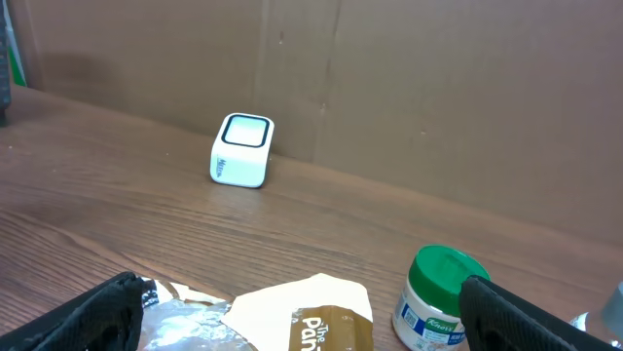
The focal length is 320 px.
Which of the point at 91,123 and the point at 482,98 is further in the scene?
the point at 91,123

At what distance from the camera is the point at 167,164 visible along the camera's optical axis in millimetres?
553

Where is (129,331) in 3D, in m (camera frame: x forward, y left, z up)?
(0.089, 0.051, -0.045)

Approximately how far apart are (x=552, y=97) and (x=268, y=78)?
0.485m

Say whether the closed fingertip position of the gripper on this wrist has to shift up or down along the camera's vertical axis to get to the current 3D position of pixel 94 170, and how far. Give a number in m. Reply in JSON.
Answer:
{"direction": "up", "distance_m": 0.041}

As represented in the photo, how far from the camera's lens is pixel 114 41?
71.0cm

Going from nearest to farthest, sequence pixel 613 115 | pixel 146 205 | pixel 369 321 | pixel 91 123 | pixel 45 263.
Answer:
pixel 369 321, pixel 45 263, pixel 146 205, pixel 613 115, pixel 91 123

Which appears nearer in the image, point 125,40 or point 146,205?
point 146,205

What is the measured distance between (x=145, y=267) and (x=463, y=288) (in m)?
0.331

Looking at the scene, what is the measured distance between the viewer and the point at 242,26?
0.602 m

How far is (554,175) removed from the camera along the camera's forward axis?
0.526 m

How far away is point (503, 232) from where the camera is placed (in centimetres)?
51.7

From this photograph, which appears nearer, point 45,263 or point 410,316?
point 410,316

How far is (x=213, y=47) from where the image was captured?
63.7 centimetres

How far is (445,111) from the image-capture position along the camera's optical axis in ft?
1.783

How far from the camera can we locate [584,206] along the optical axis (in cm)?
52.8

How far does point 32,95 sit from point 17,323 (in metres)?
0.745

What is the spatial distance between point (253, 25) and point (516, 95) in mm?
472

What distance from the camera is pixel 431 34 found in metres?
0.509

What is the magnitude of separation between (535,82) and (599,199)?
0.226 metres

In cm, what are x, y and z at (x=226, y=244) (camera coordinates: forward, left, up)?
(38.7, 10.1, -8.6)

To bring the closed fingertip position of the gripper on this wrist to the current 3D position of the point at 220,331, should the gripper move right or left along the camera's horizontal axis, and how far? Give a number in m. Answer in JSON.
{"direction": "left", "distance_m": 0.061}

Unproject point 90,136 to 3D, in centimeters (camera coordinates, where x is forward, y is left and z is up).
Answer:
(60.6, 42.4, 7.3)

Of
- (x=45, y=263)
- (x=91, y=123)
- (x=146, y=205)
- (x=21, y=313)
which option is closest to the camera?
(x=21, y=313)

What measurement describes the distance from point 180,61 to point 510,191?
27.47 inches

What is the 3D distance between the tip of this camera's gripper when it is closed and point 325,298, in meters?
0.160

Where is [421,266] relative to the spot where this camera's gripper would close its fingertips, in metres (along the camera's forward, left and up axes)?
(0.182, -0.099, -0.047)
